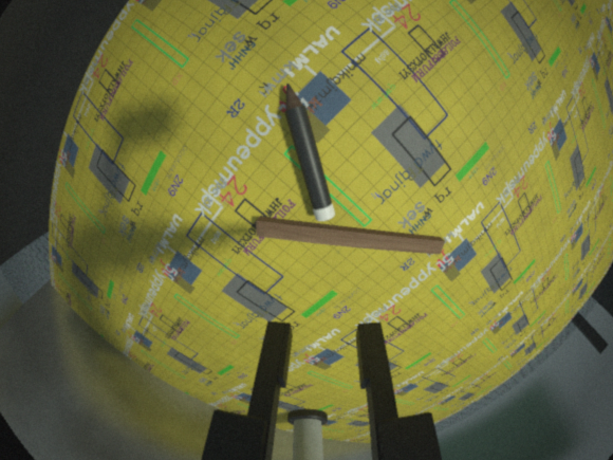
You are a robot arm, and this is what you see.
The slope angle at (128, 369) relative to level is 90°.
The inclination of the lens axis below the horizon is 65°.
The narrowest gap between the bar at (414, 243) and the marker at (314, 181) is 7 millimetres.
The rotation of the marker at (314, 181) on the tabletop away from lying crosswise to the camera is 74°.
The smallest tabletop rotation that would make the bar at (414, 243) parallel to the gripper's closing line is 8°.
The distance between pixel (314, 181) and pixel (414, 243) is 118 millimetres.
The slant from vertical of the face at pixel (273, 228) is 89°.
